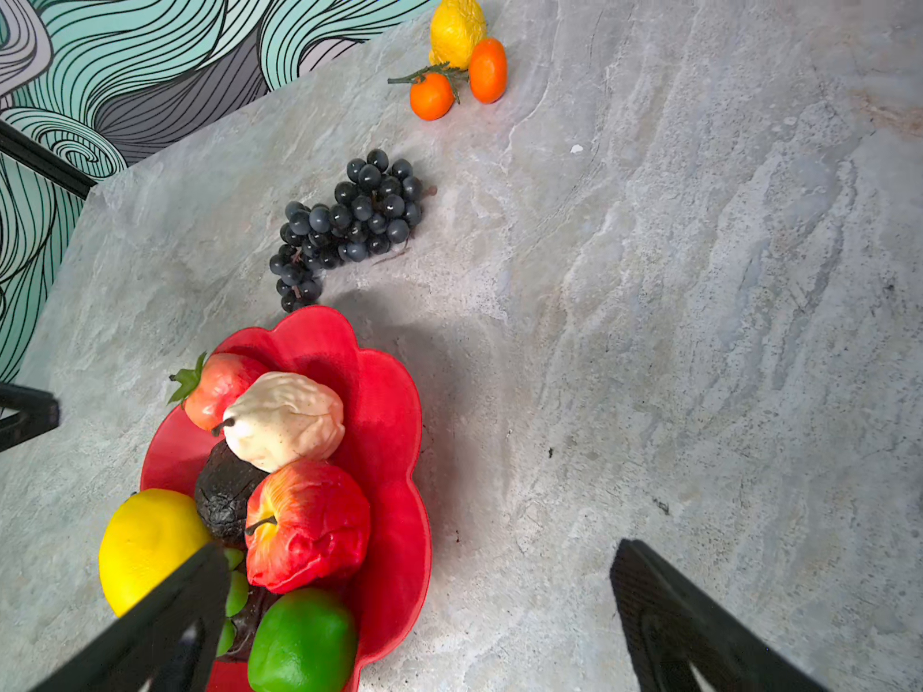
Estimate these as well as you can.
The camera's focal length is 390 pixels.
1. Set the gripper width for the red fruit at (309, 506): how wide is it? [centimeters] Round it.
7 centimeters
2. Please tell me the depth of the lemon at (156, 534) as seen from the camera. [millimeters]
250 millimeters
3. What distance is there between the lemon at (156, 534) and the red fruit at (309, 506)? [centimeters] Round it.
12 centimeters
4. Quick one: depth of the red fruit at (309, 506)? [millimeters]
218 millimeters
